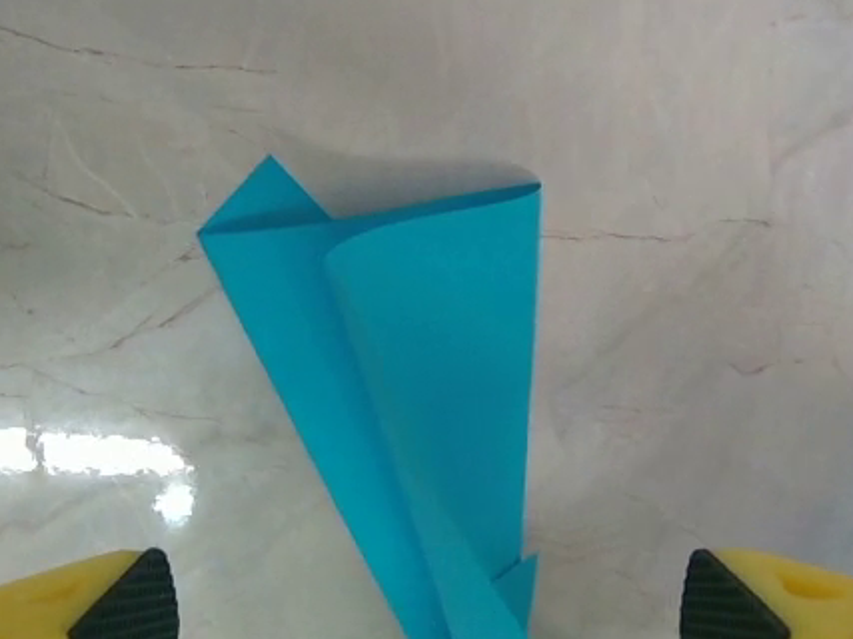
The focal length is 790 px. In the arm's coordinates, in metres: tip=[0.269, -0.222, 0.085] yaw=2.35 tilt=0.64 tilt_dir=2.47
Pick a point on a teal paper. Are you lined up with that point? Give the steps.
Teal paper: pixel (388, 322)
Where the gripper would land if lowered vertically: (204, 375)
Gap right in the picture ≈ 0.039 m
Gap up in the picture ≈ 0.001 m
Picture right, in the arm's axes = (cos(yaw), sin(yaw)) = (cos(2.35), sin(2.35)) = (-0.703, 0.711)
Picture up, in the arm's axes = (-sin(yaw), cos(yaw)) = (-0.711, -0.703)
Move = gap right · picture right + gap up · picture up = 0.039 · (-0.703, 0.711) + 0.001 · (-0.711, -0.703) = (-0.028, 0.027) m
Target = tip + move = (0.269, -0.222) + (-0.028, 0.027) = (0.241, -0.195) m
Distance to move = √((-0.028)² + 0.027²) = 0.039 m
Lined up (within 0.02 m)? 0.039 ≥ 0.02, so no
